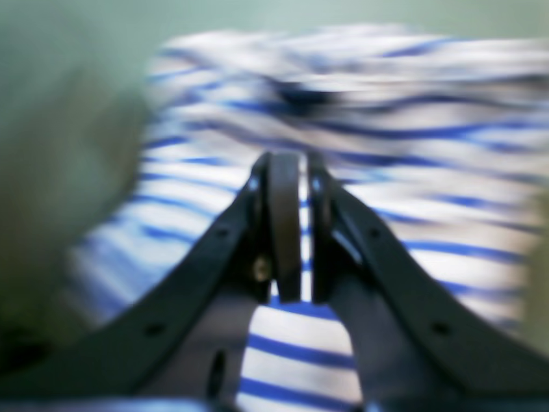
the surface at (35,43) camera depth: 328mm
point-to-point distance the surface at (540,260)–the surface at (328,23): 220mm
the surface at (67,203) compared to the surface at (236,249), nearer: the surface at (236,249)
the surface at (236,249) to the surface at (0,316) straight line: 261mm
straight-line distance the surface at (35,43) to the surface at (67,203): 163mm
